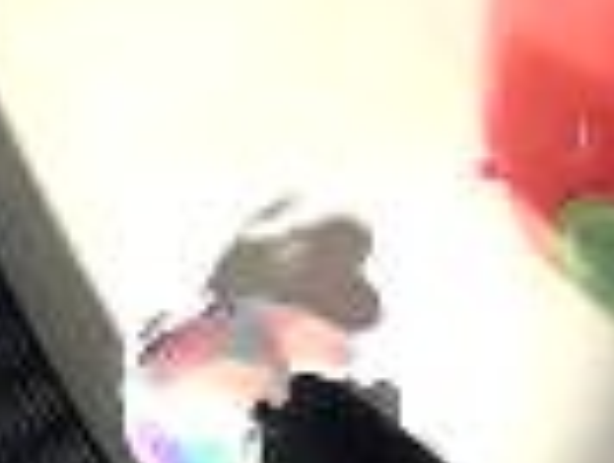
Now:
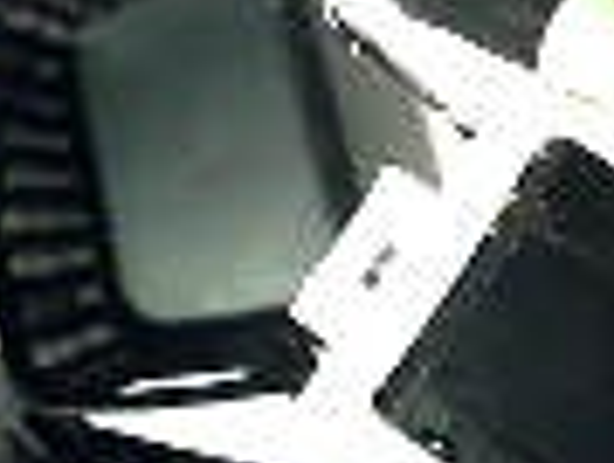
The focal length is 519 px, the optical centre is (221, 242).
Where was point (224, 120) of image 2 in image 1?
out of view
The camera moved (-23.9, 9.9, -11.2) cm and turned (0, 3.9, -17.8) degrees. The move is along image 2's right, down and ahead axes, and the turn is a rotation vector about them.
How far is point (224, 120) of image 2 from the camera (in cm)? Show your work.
Same point in image 1: out of view, so can't triangulate
Estimated depth ≈ 43.9 cm
